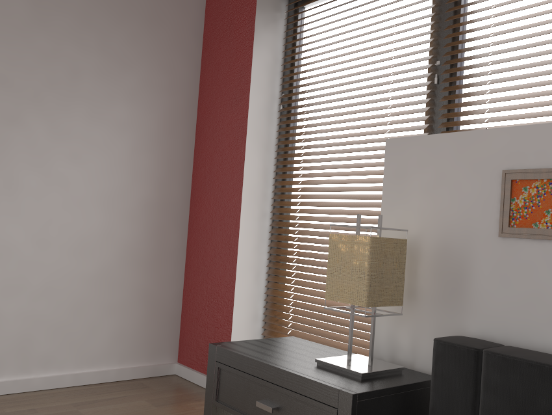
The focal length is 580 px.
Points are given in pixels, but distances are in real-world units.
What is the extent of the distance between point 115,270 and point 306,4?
1.71 metres

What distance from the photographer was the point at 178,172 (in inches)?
128

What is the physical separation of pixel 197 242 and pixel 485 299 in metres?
1.82

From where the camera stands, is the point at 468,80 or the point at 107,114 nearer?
the point at 468,80

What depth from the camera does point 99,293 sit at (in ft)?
9.74

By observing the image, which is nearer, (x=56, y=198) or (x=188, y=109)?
(x=56, y=198)

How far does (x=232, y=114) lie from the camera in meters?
3.04

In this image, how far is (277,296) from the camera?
2886 mm

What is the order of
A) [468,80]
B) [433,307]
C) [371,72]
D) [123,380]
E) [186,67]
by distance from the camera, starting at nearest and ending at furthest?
[433,307] → [468,80] → [371,72] → [123,380] → [186,67]

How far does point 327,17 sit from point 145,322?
6.04ft

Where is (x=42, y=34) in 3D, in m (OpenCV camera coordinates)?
(-1.11, -0.82, 2.77)

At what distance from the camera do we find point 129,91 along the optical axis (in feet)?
10.0

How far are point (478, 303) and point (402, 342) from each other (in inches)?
12.8

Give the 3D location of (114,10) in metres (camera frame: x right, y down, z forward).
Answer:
(-0.83, -1.02, 3.00)

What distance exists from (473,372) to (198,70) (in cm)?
238

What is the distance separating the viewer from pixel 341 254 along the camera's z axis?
1.79 m

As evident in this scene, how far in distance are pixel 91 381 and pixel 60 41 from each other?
1687 millimetres

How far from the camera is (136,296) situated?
10.2 feet

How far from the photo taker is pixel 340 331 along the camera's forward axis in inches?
100

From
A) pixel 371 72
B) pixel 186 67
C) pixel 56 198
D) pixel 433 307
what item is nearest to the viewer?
pixel 433 307

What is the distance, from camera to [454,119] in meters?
2.24

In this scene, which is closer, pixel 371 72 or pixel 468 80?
pixel 468 80

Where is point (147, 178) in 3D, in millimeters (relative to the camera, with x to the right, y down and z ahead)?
(-695, -156, 3125)
